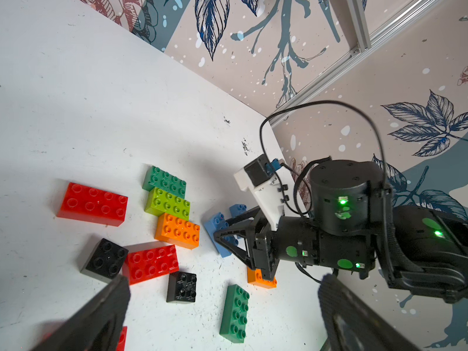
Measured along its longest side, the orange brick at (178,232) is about 6.5 cm.
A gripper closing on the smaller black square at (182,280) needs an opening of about 3.5 cm.
